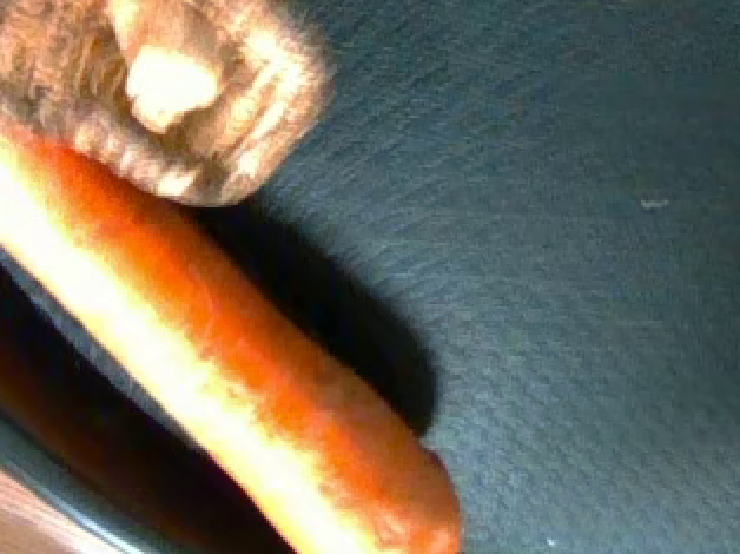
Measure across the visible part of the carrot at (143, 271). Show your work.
Physical span ~ 2.2 cm
Edge pixels: (88, 326), (189, 227)
Span in the image = sqrt((189 - 88)**2 + (326 - 227)**2) = 141 px
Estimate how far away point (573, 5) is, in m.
0.124
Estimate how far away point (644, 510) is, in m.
0.195
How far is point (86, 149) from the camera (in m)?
0.105
